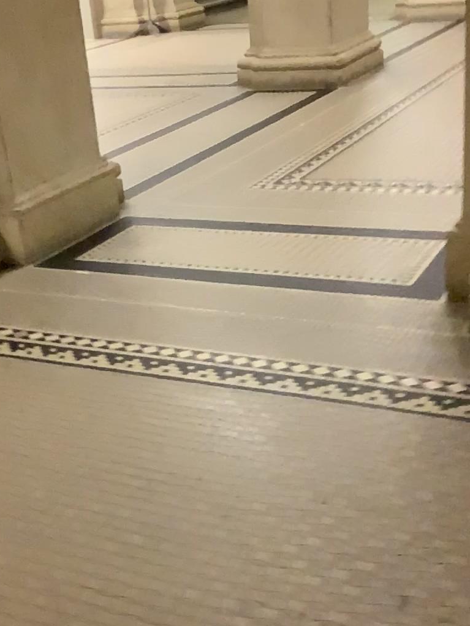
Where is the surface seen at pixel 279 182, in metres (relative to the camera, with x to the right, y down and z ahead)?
(0.21, -0.62, 4.66)

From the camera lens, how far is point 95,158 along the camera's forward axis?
14.1ft

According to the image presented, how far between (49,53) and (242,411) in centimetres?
202

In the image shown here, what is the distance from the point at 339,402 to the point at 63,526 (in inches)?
31.5

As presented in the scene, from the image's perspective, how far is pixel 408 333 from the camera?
2904 millimetres

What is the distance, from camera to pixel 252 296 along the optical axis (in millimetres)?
3300

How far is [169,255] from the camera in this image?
12.5 ft

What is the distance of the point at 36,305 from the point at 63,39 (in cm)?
124

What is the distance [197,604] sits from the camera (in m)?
1.82

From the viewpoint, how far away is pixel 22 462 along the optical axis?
2394 mm

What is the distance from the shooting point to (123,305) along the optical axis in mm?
3334

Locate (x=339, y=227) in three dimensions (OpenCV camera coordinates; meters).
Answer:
(0.42, -0.34, 3.96)

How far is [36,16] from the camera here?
378 cm

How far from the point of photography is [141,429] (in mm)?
2496

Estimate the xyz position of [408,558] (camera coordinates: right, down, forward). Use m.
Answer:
(0.34, 0.48, 1.91)
